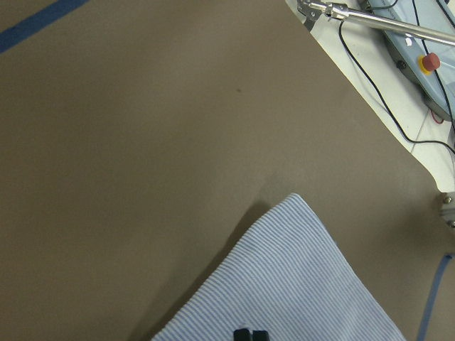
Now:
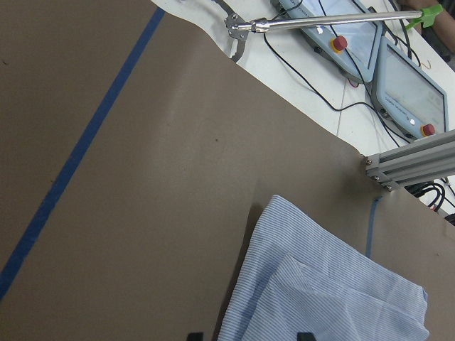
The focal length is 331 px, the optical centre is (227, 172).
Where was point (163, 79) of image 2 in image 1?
out of view
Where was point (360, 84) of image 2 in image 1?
[446, 120]
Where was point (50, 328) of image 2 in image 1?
out of view
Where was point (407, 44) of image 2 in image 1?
out of view
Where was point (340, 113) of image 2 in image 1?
[413, 145]
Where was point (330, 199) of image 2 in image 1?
[381, 233]
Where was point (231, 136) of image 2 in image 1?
[258, 94]
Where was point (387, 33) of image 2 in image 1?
out of view
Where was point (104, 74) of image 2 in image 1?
out of view
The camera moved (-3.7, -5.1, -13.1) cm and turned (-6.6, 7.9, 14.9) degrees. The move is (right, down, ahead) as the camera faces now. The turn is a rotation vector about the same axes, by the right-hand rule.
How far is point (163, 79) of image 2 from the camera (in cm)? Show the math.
Match in image 1: out of view, so can't triangulate
Estimated depth ≈ 35.8 cm
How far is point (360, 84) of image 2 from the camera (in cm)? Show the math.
Match in image 1: (446, 120)
Lens distortion: small
With the camera's turn undone = (446, 120) rotated by (6.6, -7.9, -14.9) degrees = (368, 39)
Shift in y = 39 - 84 = -45 px
Pixels from centre = 39 - 172 = -133 px
Depth = (focal length × move down - pixels from centre × move ahead) / shift = (331 × (-5.1) - (-133) × (-13.1)) / (-45) = (-1688.1 - 1742.3) / (-45) = -3430.4 / (-45) = 76.2 cm
